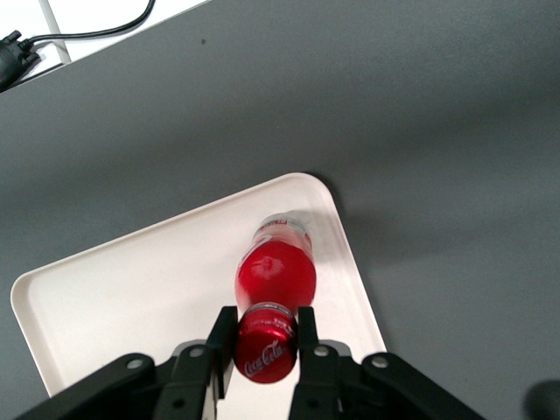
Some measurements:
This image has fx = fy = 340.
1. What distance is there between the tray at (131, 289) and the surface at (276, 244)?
Around 22.2 centimeters
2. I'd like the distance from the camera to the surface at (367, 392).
Around 9.7 centimeters
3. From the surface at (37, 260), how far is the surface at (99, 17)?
Around 25.7 centimeters
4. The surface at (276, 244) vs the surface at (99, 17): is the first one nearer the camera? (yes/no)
Yes
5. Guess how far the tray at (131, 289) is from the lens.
Around 34.8 centimeters
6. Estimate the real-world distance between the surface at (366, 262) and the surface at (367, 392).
Around 22.9 centimeters
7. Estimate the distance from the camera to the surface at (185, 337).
Around 34.9 centimeters
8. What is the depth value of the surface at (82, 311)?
Around 35.7 centimeters
